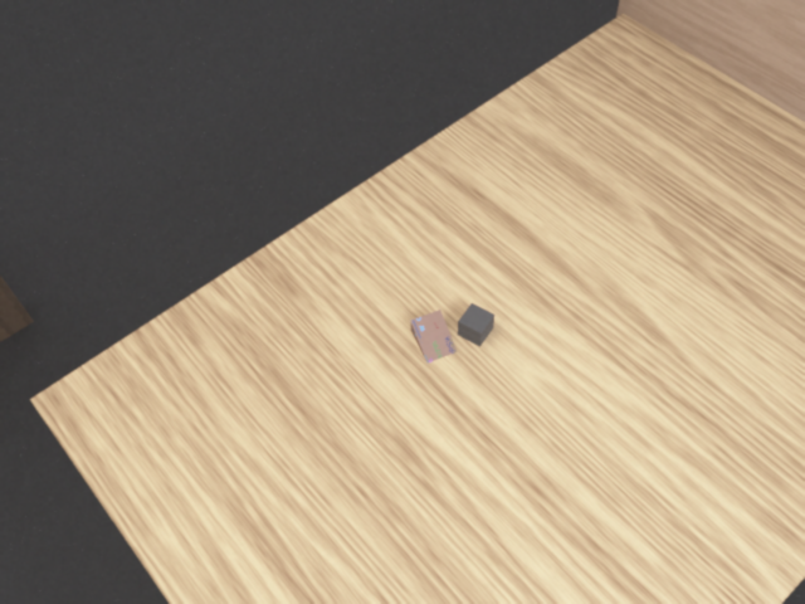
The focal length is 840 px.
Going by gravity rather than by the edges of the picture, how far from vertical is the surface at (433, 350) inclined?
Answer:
65°
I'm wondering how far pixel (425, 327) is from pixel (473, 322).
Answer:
6.0 centimetres
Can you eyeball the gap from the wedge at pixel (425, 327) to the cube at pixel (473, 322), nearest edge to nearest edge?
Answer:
1.0 centimetres
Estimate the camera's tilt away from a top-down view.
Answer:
34°
